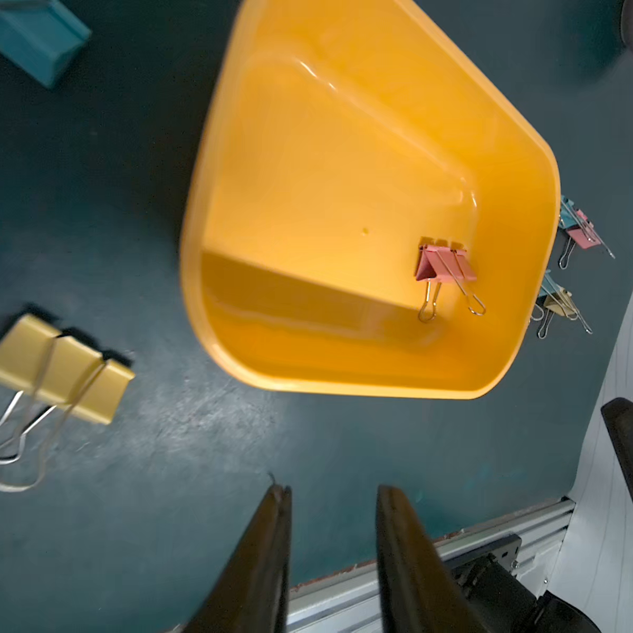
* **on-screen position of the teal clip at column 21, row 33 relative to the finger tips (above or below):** Above
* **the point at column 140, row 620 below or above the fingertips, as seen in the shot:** Below
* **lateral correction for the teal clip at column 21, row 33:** Left
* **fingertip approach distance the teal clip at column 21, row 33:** 8.5 cm
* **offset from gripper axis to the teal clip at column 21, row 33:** Left by 10.8 cm and up by 11.2 cm
